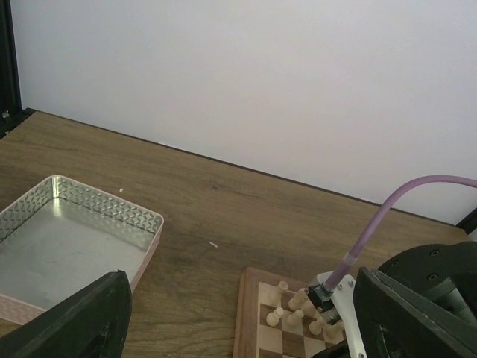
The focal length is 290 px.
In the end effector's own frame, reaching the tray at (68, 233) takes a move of 24 centimetres left, 16 centimetres down and 26 centimetres forward.
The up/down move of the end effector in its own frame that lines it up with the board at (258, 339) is 25 centimetres down.
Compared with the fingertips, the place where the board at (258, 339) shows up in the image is lower.
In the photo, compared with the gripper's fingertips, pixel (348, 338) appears lower.
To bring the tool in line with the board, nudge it right.
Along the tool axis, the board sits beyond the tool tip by 17 centimetres.
